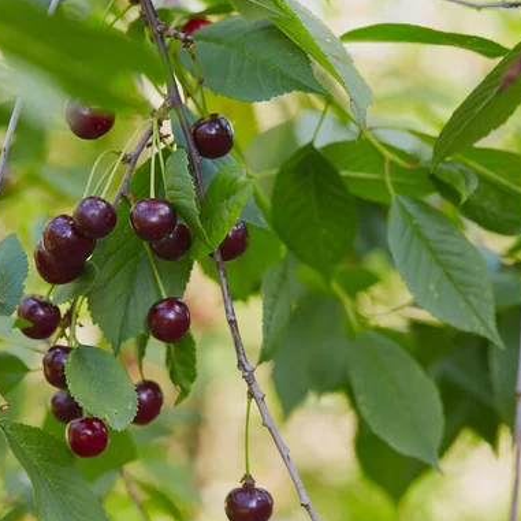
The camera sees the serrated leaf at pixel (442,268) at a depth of 51.8 cm.
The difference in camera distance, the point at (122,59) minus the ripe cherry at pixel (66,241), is -17.3 cm.
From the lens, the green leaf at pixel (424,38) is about 51.1 cm away.
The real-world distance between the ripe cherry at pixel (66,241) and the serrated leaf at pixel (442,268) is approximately 16.5 cm.
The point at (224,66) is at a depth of 48.2 cm.
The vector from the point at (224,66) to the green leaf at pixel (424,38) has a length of 8.8 cm.
